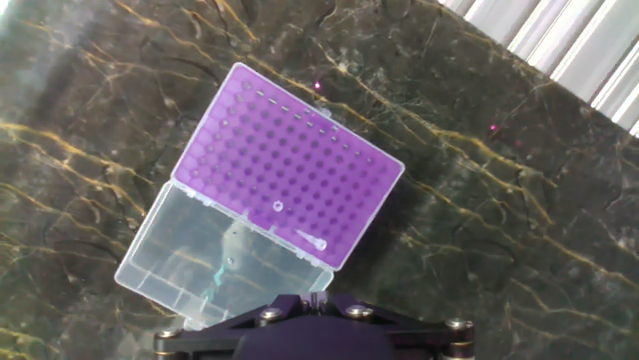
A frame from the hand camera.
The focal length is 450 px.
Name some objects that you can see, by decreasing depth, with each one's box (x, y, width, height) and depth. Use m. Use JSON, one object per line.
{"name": "white corrugated panel", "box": [439, 0, 200, 133], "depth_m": 0.326}
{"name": "purple pipette tip box", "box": [172, 63, 232, 207], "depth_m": 0.278}

